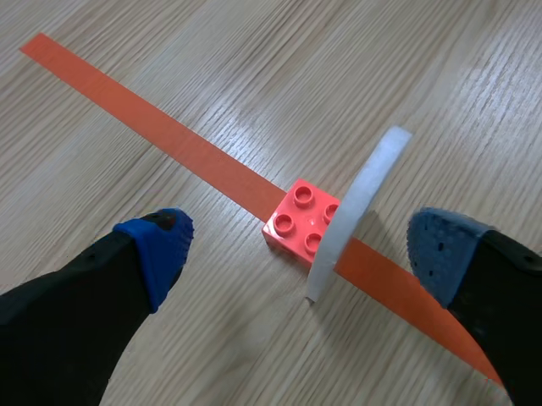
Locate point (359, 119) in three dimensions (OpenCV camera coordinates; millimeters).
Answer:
(49, -51, 189)

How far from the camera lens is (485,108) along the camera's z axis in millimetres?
184

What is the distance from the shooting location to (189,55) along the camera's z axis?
0.219 m

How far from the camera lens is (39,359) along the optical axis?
0.063m

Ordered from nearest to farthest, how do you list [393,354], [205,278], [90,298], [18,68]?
[90,298], [393,354], [205,278], [18,68]

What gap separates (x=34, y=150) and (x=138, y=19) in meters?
0.117

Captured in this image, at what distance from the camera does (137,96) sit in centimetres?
21.2

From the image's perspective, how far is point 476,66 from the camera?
7.61 inches

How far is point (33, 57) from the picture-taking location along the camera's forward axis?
23.4 centimetres

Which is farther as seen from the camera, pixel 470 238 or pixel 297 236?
pixel 297 236

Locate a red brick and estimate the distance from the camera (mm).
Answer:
(297, 221), 153 mm

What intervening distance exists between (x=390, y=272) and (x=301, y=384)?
0.066m

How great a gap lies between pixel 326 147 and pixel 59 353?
0.153 meters

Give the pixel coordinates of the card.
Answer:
(354, 206)

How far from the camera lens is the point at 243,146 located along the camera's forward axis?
0.192 meters

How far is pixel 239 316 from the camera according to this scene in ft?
0.527

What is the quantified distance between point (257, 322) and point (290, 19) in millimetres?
192

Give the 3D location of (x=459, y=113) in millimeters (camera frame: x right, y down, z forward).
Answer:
(104, -54, 184)
